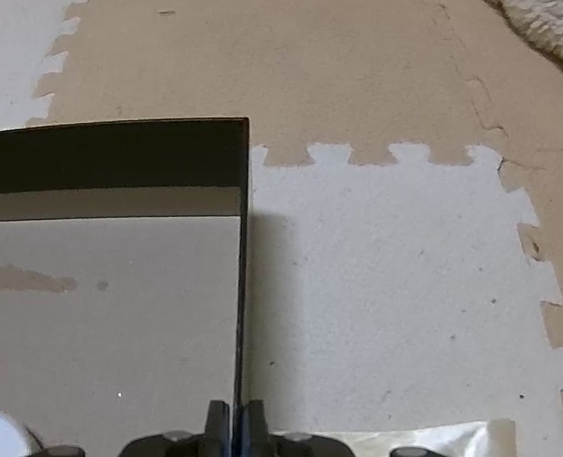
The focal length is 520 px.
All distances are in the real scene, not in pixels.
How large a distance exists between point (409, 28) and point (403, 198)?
0.164 m

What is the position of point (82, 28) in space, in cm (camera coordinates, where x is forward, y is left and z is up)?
(36.4, 14.9, 15.8)

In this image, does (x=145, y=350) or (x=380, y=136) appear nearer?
(x=145, y=350)

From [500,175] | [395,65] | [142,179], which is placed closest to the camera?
[142,179]

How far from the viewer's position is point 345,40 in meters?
0.353

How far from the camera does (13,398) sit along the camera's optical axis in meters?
0.207

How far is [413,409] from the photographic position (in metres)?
0.214

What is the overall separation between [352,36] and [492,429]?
273 mm

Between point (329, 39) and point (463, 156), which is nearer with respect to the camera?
point (463, 156)

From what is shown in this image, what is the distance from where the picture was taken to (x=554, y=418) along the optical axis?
21.1 cm

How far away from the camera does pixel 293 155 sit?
0.955ft

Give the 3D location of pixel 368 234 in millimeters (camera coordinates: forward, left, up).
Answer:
(263, -44, -2)

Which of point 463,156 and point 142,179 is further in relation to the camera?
point 463,156

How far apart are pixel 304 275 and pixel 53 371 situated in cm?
12.6

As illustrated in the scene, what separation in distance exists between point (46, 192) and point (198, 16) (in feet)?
0.644

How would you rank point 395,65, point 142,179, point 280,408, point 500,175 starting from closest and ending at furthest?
1. point 280,408
2. point 142,179
3. point 500,175
4. point 395,65

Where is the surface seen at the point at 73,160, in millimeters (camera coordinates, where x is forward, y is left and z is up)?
(226, 94, 33)

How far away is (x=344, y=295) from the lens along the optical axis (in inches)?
9.60

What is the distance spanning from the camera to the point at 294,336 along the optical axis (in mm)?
232

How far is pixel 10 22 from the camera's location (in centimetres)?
37.8

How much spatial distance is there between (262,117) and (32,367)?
0.620 ft

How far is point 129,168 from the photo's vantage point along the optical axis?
0.232 metres
